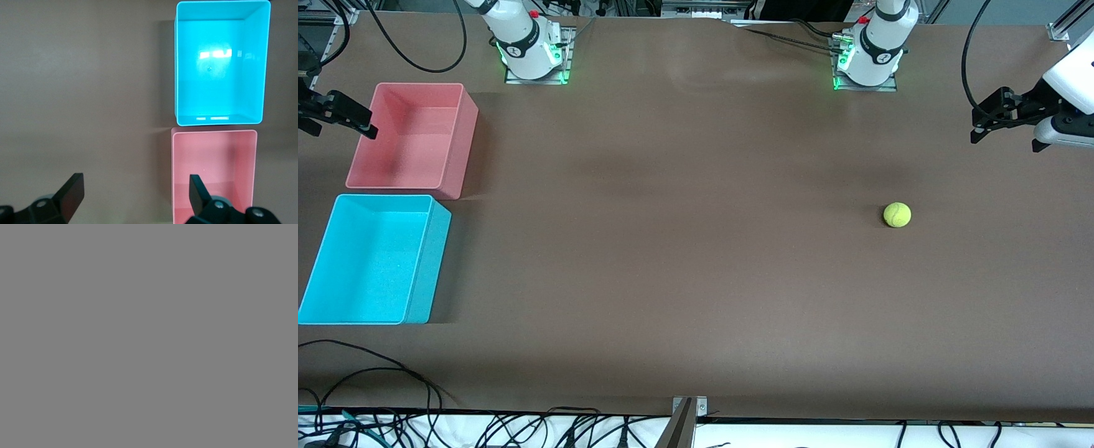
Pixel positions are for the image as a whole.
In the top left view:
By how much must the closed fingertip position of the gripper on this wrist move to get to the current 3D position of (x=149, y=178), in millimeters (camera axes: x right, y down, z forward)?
(6, 165, 458)

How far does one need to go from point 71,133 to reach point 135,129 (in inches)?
8.28

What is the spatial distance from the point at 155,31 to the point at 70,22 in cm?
26.0

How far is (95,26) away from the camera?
54.8cm

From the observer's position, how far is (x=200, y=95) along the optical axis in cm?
58.6

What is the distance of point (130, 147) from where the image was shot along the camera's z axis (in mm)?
605

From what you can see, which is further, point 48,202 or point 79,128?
point 79,128

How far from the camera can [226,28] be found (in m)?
0.555

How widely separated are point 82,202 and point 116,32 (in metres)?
0.584

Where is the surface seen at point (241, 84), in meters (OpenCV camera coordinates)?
(0.297, -0.091, 0.581)

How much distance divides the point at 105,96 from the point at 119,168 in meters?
0.249

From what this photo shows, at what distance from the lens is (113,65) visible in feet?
1.856

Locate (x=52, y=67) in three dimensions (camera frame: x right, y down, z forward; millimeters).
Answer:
(-306, -144, 563)

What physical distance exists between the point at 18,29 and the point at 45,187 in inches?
20.52

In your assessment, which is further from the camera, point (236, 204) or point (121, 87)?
point (236, 204)

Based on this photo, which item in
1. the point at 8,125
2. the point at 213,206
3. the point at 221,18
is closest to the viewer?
the point at 213,206

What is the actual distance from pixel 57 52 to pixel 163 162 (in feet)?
1.610

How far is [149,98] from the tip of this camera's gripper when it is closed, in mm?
432

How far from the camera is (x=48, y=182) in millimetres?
618

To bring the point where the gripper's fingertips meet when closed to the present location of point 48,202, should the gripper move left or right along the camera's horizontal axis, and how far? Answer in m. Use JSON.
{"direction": "left", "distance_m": 0.051}

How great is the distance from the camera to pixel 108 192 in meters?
0.627

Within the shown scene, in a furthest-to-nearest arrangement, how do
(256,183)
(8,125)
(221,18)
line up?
(256,183) → (8,125) → (221,18)

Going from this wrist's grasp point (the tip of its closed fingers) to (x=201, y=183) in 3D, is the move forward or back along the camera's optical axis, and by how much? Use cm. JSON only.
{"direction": "back", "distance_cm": 3.3}

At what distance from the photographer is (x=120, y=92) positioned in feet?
1.897

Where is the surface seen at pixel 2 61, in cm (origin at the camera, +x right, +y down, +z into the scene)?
(-46.1, -16.0, 55.8)

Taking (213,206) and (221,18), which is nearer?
(213,206)

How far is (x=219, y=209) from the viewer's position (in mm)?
101
